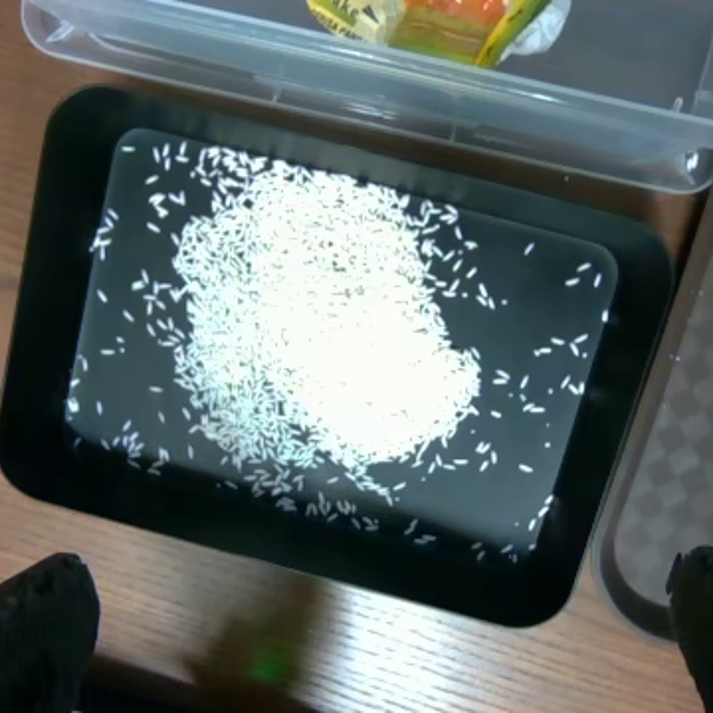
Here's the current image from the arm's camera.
Which way should I jog the tool to line it up with the black tray near x=511, y=591, left or right?
A) left
B) right

B

What's the along-axis gap between the gripper tips and the black tray near x=511, y=591?
A) 292 millimetres
B) 160 millimetres

B

